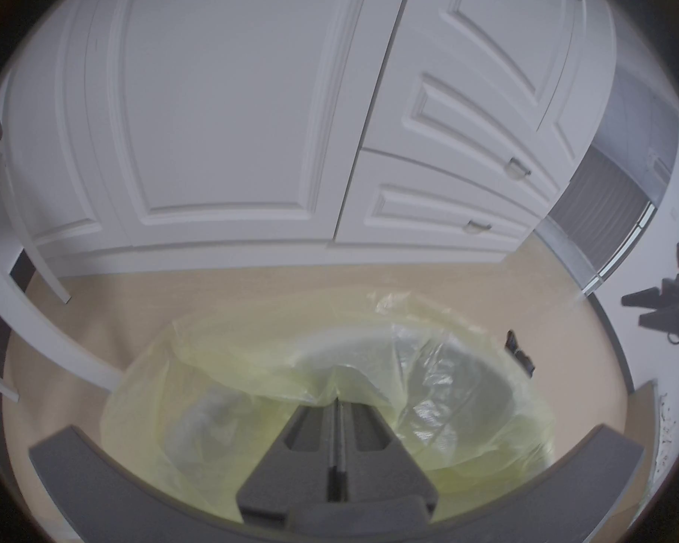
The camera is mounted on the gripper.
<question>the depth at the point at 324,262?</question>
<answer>17.6 inches</answer>
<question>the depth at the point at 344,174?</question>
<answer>11.3 inches</answer>
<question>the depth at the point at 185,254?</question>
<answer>12.6 inches</answer>
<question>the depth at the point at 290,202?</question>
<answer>11.9 inches</answer>
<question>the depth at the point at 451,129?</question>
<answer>9.8 inches</answer>
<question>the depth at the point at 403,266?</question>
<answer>20.6 inches</answer>
